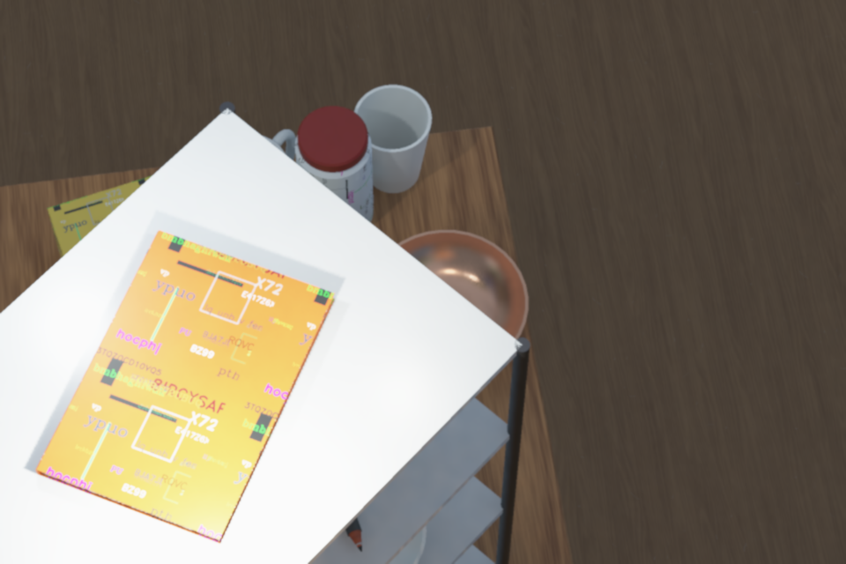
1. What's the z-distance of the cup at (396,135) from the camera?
2.45 metres.
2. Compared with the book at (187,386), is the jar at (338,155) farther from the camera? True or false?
True.
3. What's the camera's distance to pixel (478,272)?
2.40 metres.
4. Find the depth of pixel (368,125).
2.42 metres.
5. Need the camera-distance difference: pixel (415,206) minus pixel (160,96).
-1.13 metres.
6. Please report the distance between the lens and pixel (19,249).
2.42 metres.
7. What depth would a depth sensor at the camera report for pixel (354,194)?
2.34 metres.
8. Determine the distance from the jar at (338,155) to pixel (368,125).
0.13 metres.
